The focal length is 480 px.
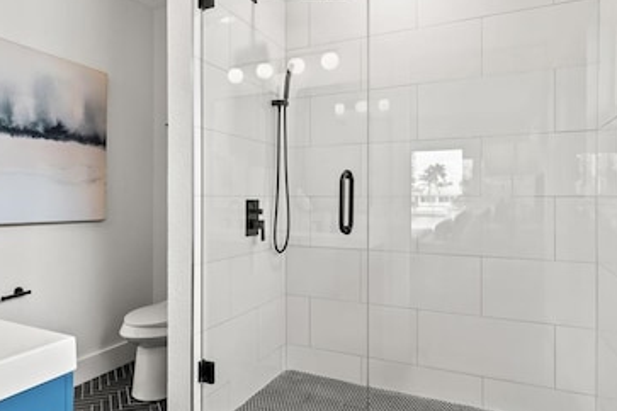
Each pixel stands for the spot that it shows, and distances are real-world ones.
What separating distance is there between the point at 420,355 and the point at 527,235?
80cm

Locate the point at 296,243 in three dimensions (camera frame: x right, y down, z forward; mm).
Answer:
(-78, 208, 2648)

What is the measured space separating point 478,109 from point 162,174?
2125 mm

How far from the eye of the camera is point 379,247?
103 inches

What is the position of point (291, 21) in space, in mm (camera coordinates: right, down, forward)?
(-99, -949, 2494)

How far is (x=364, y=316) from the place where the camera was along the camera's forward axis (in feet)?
8.59

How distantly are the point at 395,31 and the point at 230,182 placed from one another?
114cm

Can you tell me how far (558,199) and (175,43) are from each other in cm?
189

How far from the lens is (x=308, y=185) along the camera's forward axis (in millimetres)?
2570

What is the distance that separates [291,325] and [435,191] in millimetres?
1056

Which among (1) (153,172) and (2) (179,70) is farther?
(1) (153,172)

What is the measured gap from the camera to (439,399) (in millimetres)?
2577

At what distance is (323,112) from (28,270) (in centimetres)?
181

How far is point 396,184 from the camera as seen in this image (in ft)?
8.47

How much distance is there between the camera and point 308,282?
268 centimetres

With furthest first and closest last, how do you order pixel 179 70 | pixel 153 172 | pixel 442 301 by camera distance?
pixel 153 172
pixel 442 301
pixel 179 70

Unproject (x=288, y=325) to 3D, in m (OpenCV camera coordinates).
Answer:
(-0.13, 0.67, 2.71)

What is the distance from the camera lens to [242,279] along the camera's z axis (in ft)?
8.05

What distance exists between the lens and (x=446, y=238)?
2.53 metres

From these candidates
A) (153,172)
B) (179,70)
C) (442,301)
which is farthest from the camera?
(153,172)

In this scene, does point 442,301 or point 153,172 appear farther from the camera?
point 153,172

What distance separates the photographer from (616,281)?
206 centimetres
